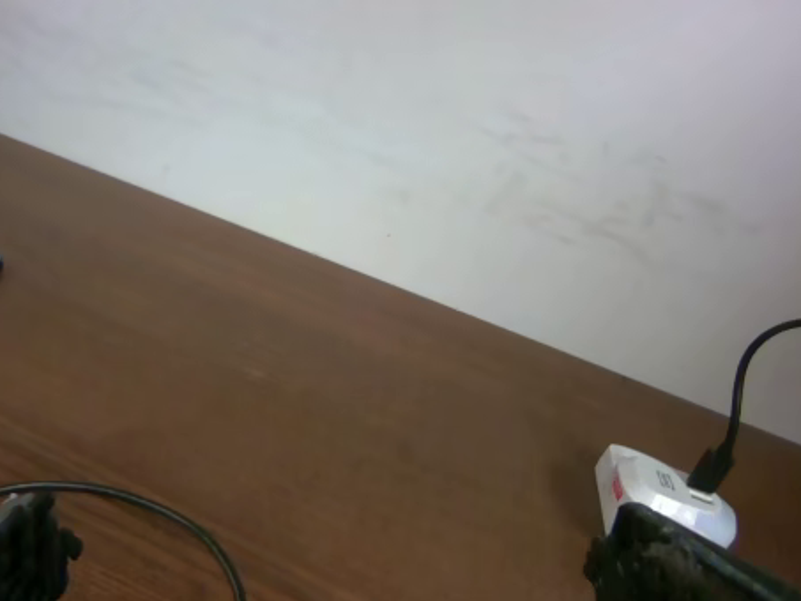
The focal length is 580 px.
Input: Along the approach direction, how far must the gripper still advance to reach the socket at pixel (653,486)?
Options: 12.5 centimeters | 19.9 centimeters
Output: 19.9 centimeters
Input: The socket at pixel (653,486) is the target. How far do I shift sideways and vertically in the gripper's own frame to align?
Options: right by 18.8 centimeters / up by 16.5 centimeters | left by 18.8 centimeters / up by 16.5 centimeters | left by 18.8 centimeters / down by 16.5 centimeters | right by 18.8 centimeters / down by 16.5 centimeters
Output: right by 18.8 centimeters / down by 16.5 centimeters
